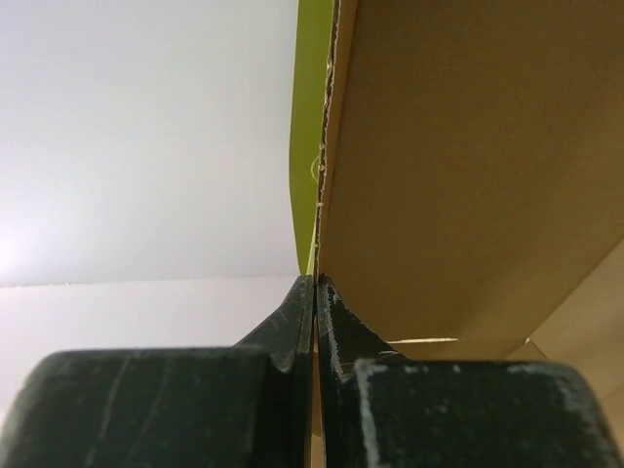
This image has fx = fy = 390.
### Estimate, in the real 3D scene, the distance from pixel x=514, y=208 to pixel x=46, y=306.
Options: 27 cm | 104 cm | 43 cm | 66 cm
104 cm

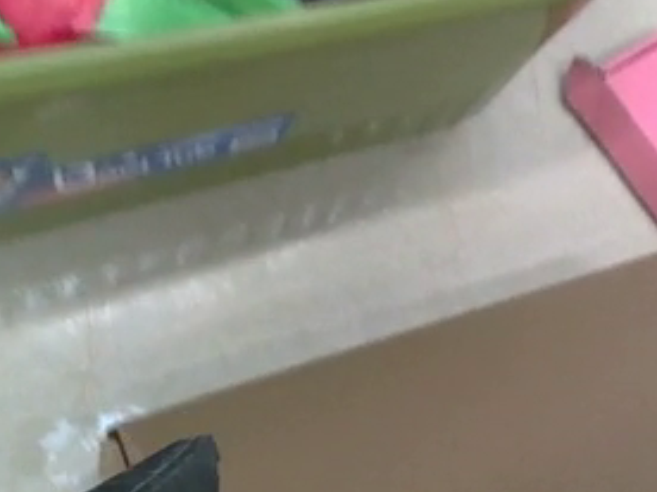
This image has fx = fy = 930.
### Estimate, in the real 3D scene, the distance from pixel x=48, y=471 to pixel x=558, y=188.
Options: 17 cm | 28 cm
28 cm

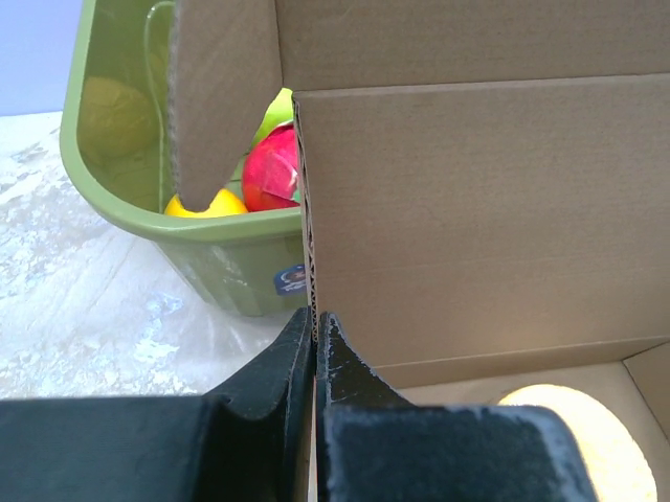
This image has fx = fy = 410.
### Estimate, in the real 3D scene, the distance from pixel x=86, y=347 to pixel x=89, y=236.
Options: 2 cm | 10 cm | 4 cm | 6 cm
10 cm

